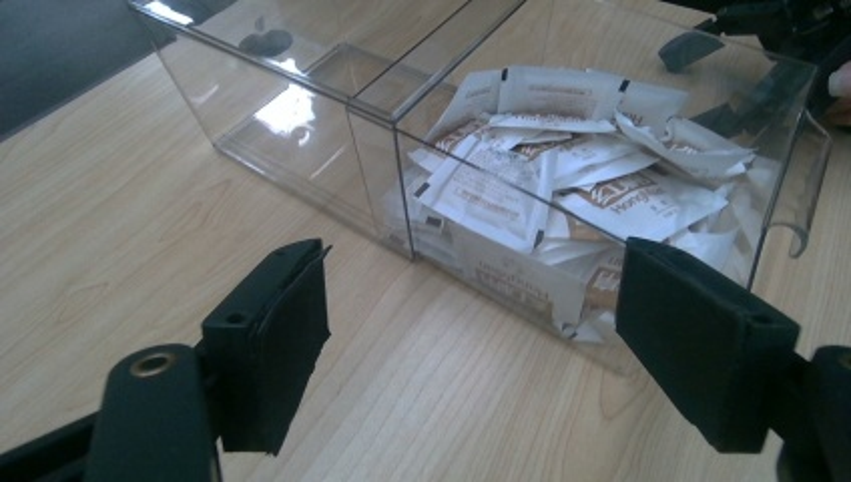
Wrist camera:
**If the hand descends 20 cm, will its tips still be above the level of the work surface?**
No

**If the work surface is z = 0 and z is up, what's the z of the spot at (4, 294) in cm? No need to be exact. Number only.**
0

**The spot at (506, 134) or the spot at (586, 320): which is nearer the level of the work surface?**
spot at (586, 320)

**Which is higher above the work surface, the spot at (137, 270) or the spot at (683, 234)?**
spot at (683, 234)

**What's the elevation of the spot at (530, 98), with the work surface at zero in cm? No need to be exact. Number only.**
6

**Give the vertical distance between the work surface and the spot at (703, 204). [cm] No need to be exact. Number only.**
6

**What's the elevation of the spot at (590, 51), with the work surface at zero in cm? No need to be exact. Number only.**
7

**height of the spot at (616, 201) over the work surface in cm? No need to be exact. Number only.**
6

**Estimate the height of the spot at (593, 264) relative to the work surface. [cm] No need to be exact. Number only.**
5

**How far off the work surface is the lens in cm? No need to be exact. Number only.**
22

